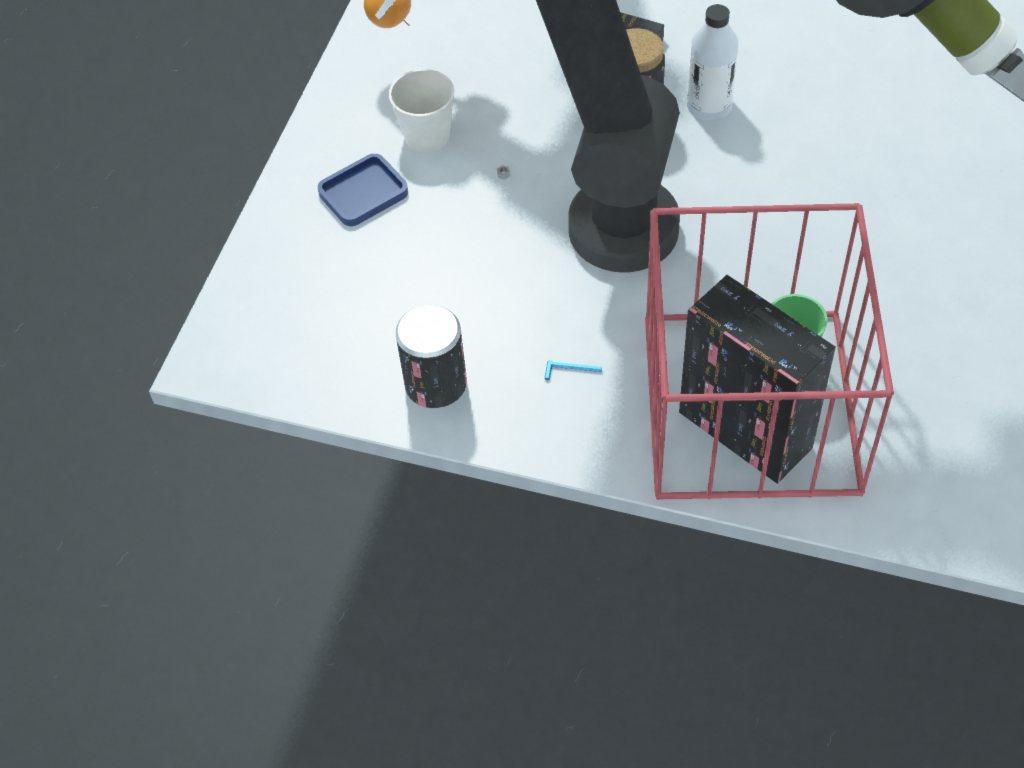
(1) The can seen at (431, 356): less than 3 m from camera? Return a boolean.
Solution: true
(2) please estimate depth for the box seen at (757, 362)
Solution: 1.55 m
(3) From the camera's viewpoint, is the spot at (437, 319) closer in than the spot at (265, 130)? Return a boolean.
Solution: true
